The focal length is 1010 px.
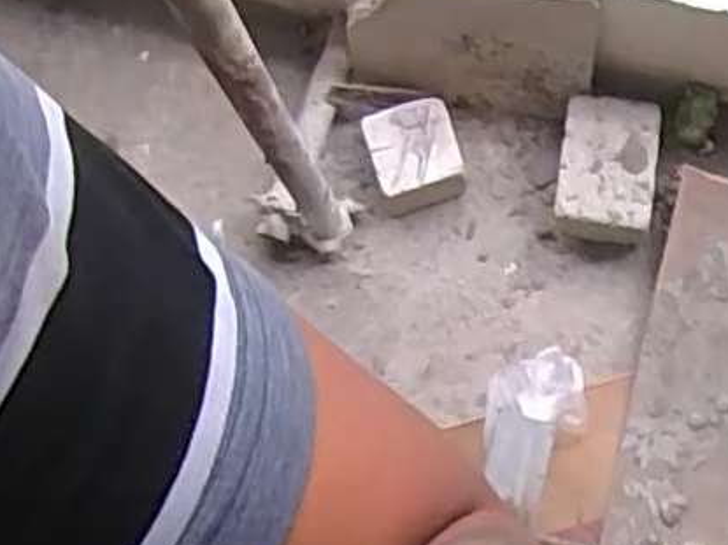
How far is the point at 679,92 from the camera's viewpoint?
148.4 cm

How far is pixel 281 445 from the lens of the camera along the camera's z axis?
23.9 cm

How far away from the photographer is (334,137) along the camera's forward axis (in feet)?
5.465

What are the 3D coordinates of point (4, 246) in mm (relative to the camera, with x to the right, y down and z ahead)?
(-66, -6, 199)

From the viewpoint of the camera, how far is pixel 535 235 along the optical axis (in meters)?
1.563

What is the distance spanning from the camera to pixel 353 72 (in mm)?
1647

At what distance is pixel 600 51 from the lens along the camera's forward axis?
1.425m

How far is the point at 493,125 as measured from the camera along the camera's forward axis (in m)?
1.614

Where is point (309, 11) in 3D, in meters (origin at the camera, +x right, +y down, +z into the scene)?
(-0.088, -0.430, 1.651)

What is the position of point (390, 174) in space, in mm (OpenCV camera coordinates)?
(42, -150, 1528)

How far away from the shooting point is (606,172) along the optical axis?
146.2 centimetres

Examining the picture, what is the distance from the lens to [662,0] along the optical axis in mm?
1287
